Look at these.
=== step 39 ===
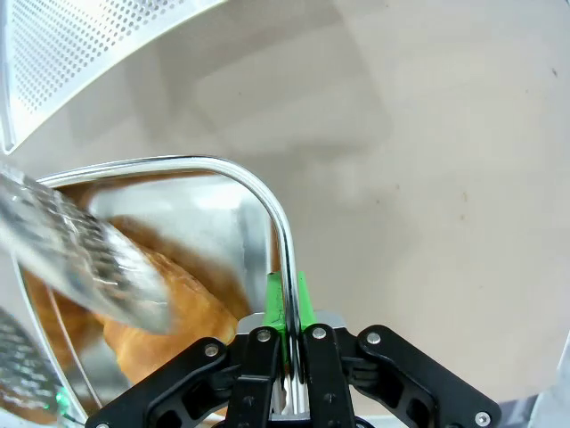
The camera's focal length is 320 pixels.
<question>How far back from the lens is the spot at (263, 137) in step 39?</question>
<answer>0.334 meters.</answer>
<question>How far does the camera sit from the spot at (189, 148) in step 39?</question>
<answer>0.342 meters.</answer>
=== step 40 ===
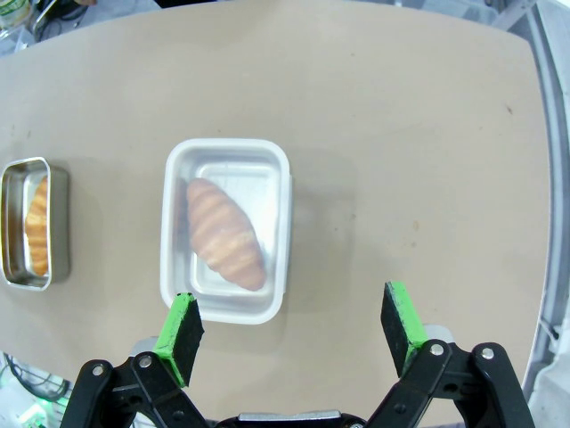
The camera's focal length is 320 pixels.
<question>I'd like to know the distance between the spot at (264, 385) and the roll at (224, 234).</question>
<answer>0.212 meters.</answer>
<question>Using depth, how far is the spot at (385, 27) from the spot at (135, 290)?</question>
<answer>0.496 meters.</answer>
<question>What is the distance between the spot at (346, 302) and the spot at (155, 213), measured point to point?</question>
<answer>0.266 meters.</answer>
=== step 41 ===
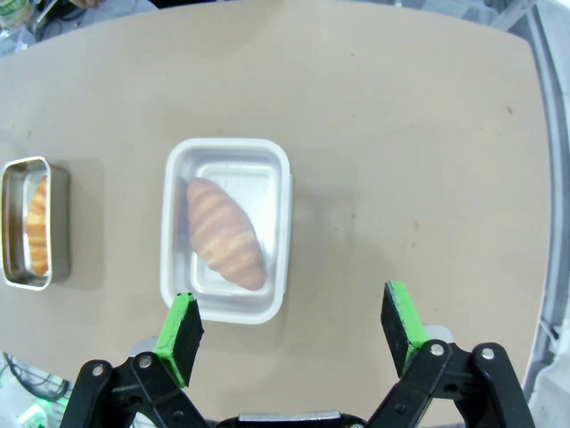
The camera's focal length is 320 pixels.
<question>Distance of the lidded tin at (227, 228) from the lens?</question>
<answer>0.349 meters.</answer>
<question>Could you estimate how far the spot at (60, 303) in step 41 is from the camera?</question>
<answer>0.403 meters.</answer>
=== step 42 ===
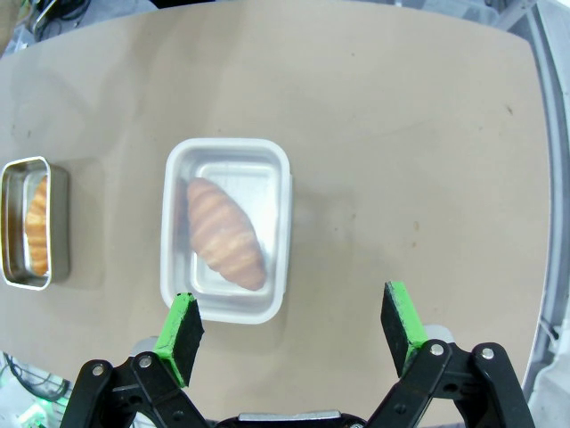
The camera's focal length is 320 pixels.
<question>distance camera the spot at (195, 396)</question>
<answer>0.395 meters.</answer>
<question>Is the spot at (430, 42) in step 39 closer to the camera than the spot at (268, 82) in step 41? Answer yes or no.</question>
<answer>Yes.</answer>
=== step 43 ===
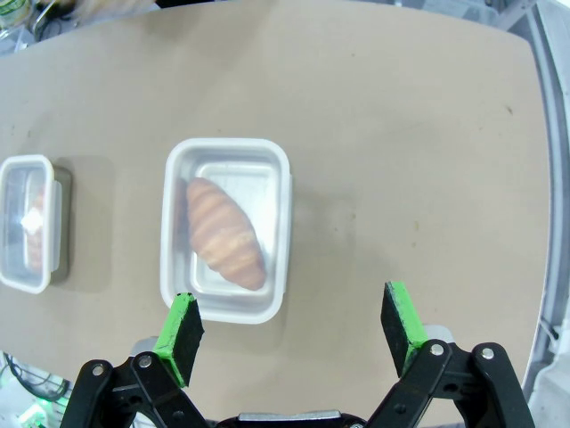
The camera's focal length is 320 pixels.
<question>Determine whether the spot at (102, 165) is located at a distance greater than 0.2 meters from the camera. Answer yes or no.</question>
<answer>Yes.</answer>
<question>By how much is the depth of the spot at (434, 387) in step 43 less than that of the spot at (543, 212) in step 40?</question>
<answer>0.295 meters.</answer>
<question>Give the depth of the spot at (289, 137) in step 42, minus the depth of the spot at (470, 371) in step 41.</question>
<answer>0.305 meters.</answer>
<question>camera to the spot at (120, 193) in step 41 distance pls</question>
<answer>0.395 meters.</answer>
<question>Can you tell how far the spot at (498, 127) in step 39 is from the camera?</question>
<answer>0.306 meters.</answer>
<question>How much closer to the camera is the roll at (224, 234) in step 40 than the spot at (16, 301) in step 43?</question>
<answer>0.062 meters.</answer>
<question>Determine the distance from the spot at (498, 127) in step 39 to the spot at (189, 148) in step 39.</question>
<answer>0.354 meters.</answer>
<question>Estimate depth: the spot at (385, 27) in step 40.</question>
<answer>0.377 meters.</answer>
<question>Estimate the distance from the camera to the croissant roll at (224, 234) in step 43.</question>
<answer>0.347 meters.</answer>
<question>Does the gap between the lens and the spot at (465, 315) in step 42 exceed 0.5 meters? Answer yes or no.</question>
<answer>No.</answer>
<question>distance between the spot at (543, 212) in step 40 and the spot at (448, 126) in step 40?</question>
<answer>0.200 meters.</answer>
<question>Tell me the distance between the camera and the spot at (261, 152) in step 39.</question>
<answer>0.336 meters.</answer>
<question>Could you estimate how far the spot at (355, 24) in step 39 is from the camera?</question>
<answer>0.306 meters.</answer>
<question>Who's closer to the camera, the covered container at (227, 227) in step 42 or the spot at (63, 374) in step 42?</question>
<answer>The covered container at (227, 227) in step 42.</answer>
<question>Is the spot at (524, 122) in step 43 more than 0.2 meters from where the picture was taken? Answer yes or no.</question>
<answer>Yes.</answer>
